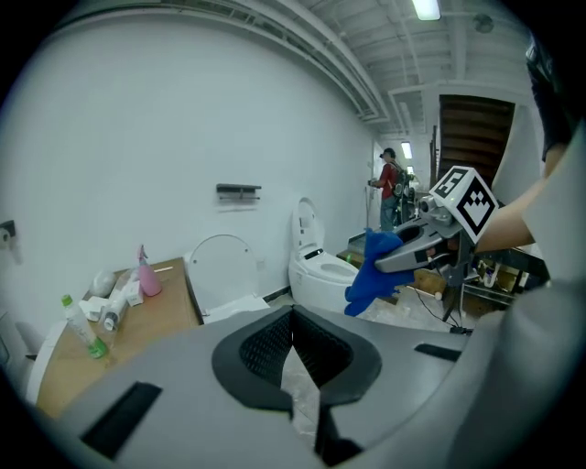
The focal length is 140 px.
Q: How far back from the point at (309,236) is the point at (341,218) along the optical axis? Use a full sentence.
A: Behind the point at (309,236), at a greater camera distance, sits the point at (341,218), by 2.1ft.
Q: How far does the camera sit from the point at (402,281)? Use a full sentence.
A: Along the camera's viewing axis, the point at (402,281) is 0.6ft out.
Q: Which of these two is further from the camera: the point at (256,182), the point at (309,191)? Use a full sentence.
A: Given the point at (256,182) and the point at (309,191), the farther one from the lens is the point at (309,191).
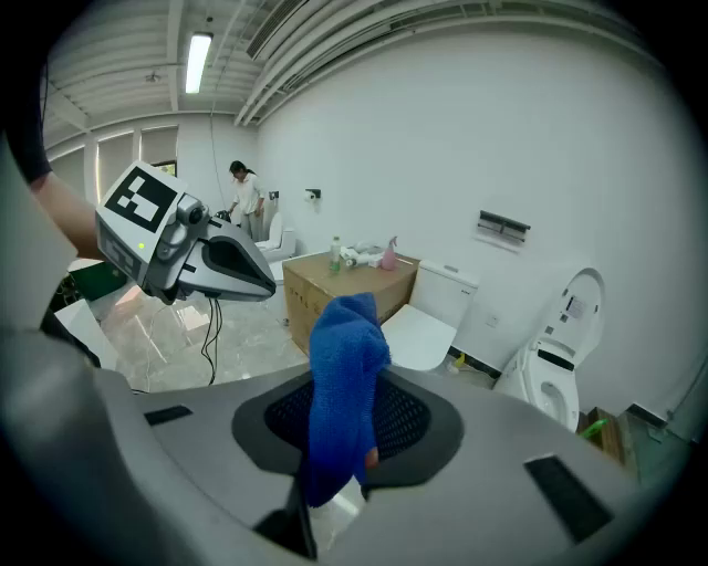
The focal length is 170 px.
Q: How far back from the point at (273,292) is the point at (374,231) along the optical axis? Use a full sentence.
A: Behind the point at (273,292), at a greater camera distance, sits the point at (374,231), by 4.1ft.
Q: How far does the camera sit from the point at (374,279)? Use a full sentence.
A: Along the camera's viewing axis, the point at (374,279) is 3.0ft out.
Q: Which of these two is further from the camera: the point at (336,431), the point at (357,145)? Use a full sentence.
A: Given the point at (336,431) and the point at (357,145), the farther one from the lens is the point at (357,145).
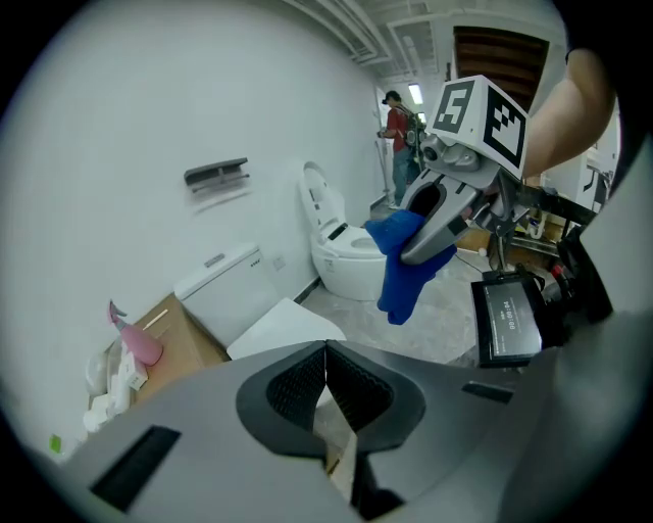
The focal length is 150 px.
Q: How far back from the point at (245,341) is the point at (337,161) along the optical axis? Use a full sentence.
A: Behind the point at (245,341), at a greater camera distance, sits the point at (337,161), by 2.6ft.
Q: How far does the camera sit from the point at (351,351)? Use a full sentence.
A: Along the camera's viewing axis, the point at (351,351) is 0.3ft out.
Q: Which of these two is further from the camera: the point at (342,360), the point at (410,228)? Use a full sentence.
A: Given the point at (342,360) and the point at (410,228), the farther one from the lens is the point at (410,228).
